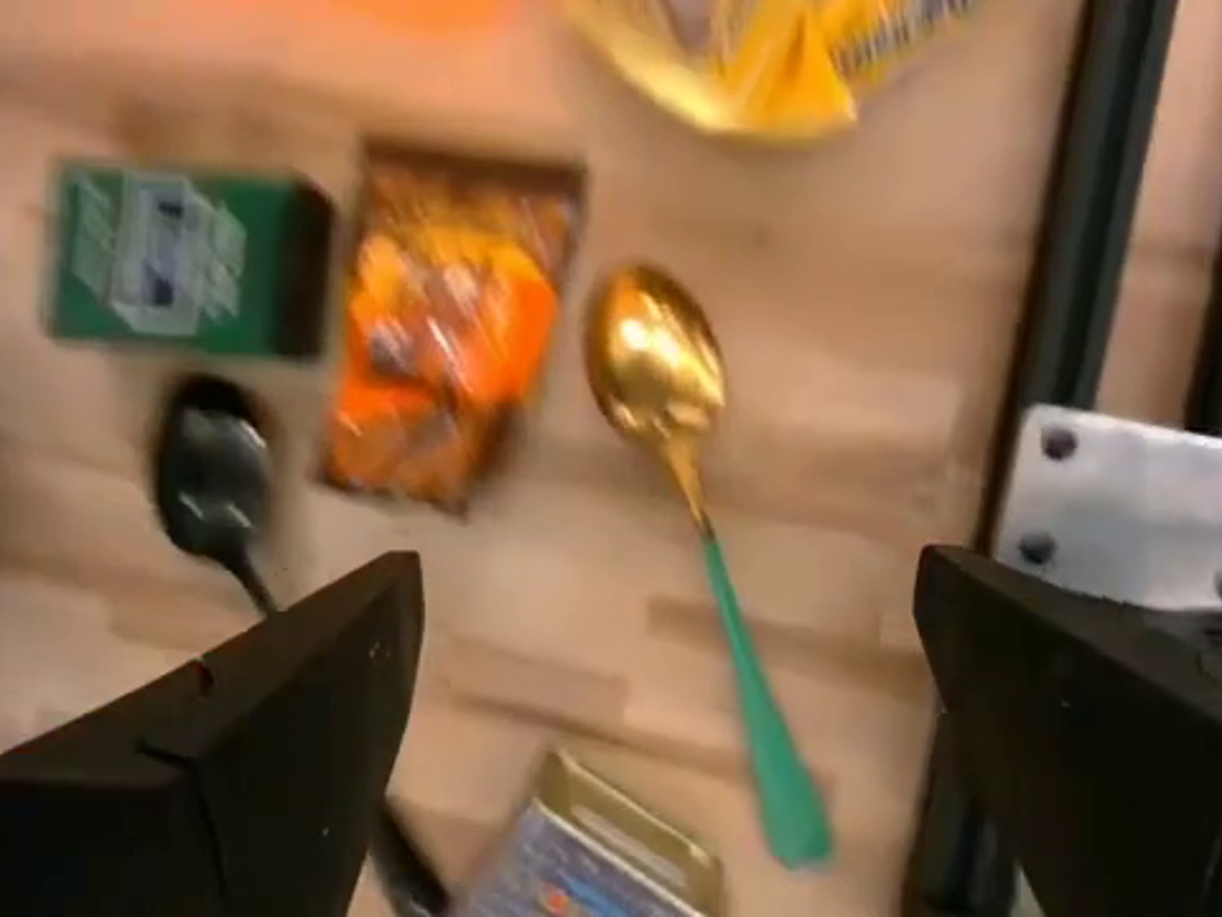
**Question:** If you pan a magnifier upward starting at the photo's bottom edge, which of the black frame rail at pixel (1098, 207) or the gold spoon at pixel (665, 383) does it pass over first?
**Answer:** The gold spoon

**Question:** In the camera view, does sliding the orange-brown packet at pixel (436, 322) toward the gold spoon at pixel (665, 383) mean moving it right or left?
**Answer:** Right

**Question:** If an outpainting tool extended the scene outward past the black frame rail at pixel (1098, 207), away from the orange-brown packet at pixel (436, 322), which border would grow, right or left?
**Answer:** Right

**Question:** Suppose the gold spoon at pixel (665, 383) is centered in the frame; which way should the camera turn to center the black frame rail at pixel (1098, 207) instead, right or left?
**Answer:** Right

